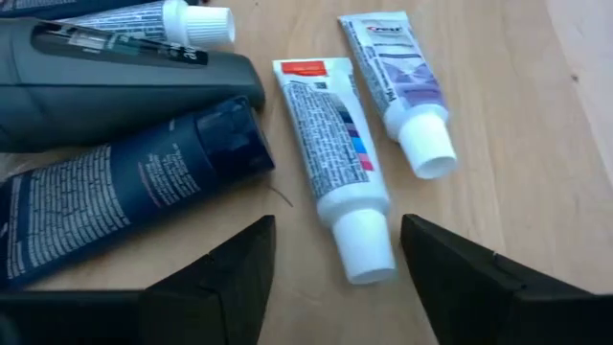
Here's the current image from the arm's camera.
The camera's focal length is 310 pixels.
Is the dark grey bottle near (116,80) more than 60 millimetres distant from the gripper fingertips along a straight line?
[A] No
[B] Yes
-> [B] Yes
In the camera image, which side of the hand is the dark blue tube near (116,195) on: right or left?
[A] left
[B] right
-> [A] left
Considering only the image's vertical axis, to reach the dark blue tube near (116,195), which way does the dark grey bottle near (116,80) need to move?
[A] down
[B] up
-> [A] down
